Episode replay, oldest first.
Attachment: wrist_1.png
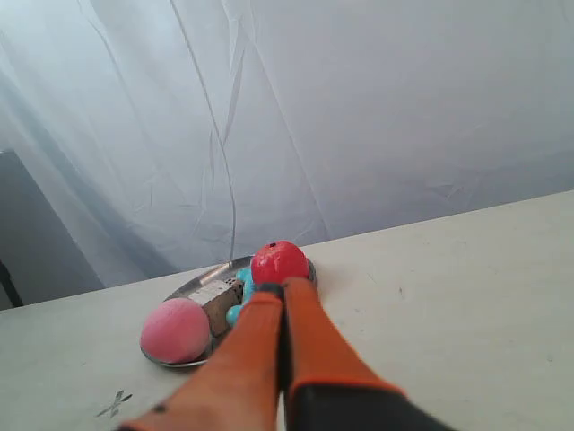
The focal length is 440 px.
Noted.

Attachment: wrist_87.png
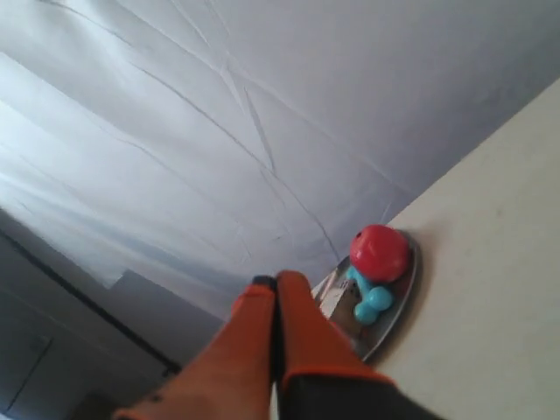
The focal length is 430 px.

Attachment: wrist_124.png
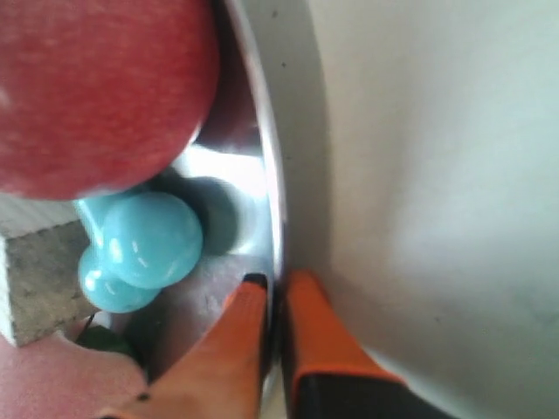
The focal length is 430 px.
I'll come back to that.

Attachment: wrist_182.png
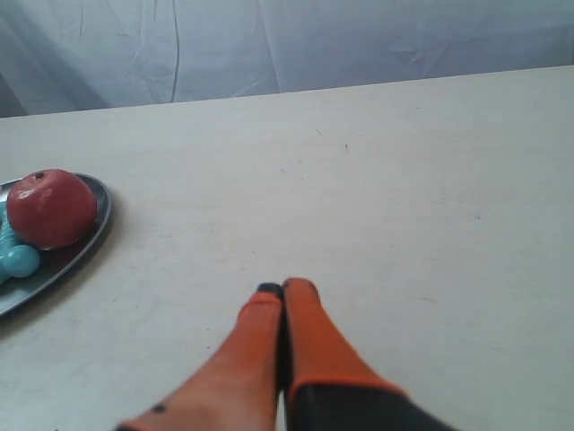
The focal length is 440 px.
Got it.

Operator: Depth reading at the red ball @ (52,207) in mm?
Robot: 424 millimetres
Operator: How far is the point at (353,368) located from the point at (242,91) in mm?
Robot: 824 millimetres
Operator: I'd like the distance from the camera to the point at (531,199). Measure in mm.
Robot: 390 millimetres
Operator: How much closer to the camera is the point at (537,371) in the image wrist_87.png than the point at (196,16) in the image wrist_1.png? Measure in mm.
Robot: 460 millimetres
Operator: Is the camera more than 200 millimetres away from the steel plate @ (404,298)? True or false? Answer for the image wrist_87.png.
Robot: true
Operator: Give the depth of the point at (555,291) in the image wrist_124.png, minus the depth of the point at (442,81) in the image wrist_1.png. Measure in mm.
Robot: -634 millimetres
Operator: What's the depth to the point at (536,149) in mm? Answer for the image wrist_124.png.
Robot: 78 millimetres
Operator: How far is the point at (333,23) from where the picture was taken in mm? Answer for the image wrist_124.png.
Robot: 108 millimetres
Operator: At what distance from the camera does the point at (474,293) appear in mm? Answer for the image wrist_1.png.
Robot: 482 millimetres
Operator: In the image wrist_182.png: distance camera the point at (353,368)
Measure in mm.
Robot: 76 millimetres
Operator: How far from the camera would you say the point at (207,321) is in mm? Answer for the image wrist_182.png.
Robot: 345 millimetres
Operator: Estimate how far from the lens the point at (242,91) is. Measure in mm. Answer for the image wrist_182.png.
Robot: 861 millimetres
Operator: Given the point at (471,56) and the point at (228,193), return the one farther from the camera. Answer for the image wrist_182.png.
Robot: the point at (471,56)
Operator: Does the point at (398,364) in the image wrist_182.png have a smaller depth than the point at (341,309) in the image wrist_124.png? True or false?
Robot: false
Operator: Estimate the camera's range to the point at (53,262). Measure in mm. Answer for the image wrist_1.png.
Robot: 1150 millimetres
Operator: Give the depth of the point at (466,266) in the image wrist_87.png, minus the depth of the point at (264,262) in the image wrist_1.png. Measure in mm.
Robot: -111 millimetres
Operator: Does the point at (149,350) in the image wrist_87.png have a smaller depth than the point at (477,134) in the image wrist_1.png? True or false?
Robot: false
